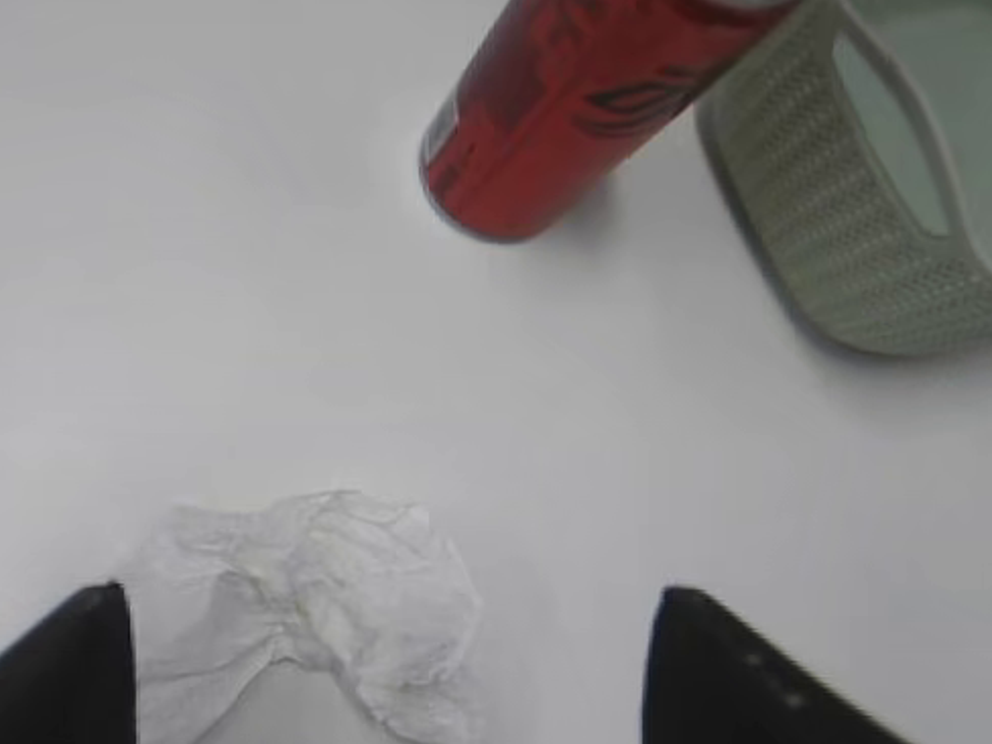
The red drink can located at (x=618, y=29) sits 0.167 m from the gripper's fingertips.
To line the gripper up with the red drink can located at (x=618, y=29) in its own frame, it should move 0.053 m to the right and 0.071 m up.
